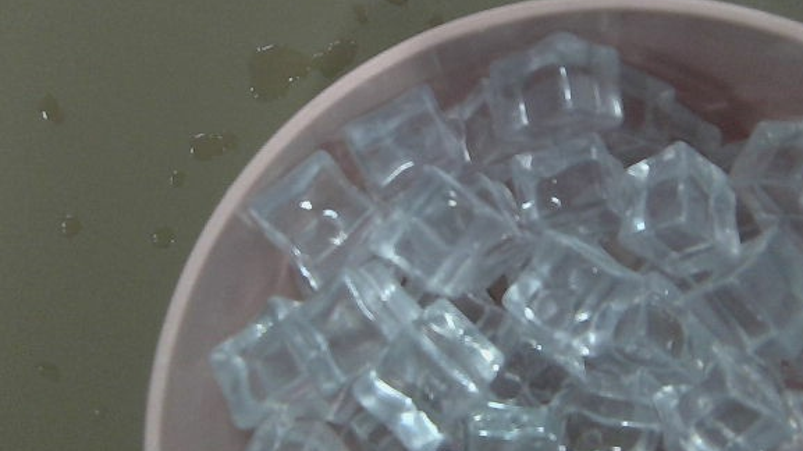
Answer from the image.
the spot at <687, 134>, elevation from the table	1.6 centimeters
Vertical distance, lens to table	23.0 centimeters
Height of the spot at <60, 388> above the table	0.0 centimeters
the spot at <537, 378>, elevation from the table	5.5 centimeters
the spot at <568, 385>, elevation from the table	5.6 centimeters
